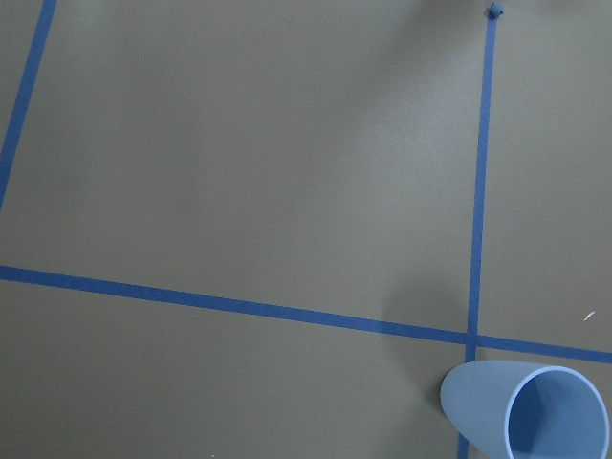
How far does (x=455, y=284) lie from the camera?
15.70 inches

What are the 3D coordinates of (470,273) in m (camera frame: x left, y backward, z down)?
(-0.149, -0.403, 0.038)

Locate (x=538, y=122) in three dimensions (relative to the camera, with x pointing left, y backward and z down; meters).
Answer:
(-0.230, -0.440, -0.108)

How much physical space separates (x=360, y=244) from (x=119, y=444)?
0.244 m

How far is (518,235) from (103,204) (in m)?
0.366

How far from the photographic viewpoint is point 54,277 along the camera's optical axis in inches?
13.26

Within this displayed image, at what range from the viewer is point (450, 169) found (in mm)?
414

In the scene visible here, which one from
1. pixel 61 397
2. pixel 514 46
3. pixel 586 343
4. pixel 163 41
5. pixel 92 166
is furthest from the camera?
pixel 514 46

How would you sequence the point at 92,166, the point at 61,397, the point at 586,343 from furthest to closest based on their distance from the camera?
the point at 586,343 > the point at 92,166 > the point at 61,397

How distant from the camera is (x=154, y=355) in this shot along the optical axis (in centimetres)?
34.3

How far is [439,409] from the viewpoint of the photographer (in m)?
0.380

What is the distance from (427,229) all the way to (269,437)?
0.726ft

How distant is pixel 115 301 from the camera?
0.343m

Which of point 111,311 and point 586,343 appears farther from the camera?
point 586,343

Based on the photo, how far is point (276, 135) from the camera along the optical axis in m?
0.386

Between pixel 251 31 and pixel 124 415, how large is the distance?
334 millimetres

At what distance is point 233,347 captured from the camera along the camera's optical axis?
0.355m

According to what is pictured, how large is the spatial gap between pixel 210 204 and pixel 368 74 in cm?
18.9

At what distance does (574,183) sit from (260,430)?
1.226ft

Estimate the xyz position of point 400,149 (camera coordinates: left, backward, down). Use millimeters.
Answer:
(-86, -407, -75)

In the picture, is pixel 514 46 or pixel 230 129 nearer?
pixel 230 129

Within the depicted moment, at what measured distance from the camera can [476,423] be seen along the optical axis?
0.313 metres

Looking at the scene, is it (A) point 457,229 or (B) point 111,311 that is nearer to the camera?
(B) point 111,311
